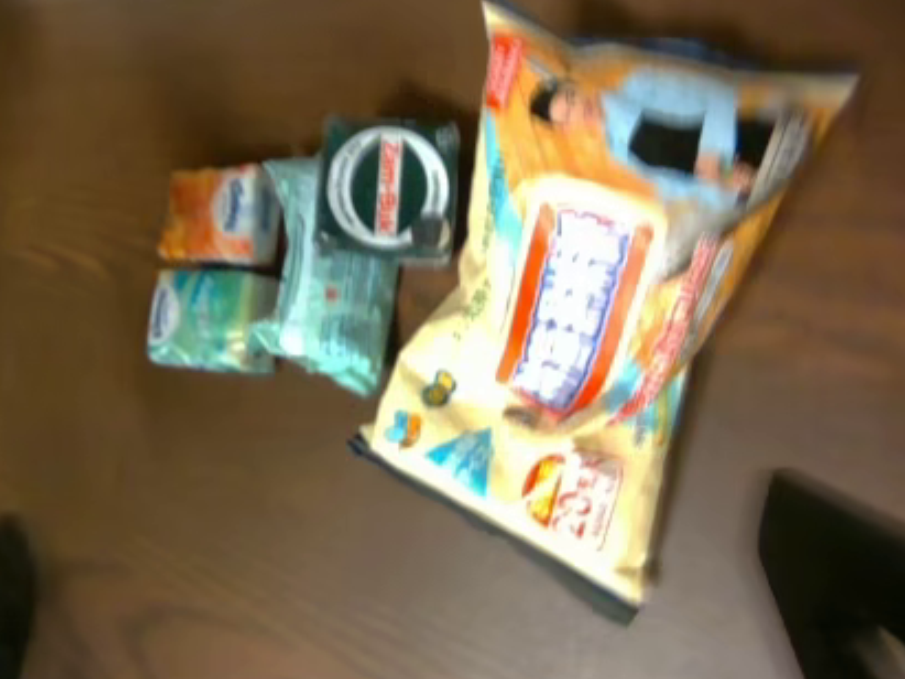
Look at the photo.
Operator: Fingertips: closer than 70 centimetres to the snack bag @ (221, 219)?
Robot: Yes
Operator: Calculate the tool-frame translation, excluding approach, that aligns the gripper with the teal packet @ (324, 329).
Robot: Move 2.5 centimetres to the left and 8.6 centimetres down.
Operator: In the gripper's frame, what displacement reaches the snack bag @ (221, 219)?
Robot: Using the gripper's own axes, the move from the fingertips to the snack bag @ (221, 219) is 8.5 centimetres to the left, 5.5 centimetres down and 29.7 centimetres forward.
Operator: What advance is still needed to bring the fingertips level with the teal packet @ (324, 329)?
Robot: 22.8 centimetres ahead.
